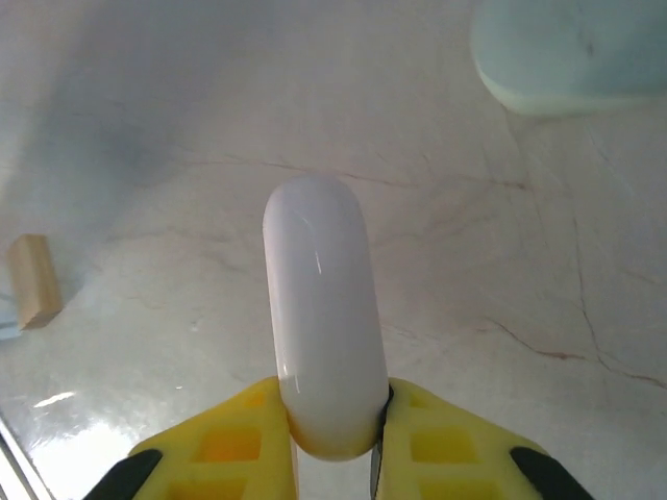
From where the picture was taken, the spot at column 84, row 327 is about 0.256 m away.
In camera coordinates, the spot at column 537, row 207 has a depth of 0.129 m.
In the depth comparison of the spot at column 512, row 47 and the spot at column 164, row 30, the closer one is the spot at column 512, row 47.
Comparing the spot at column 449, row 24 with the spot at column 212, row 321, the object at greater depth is the spot at column 212, row 321.
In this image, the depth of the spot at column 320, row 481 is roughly 0.164 m.
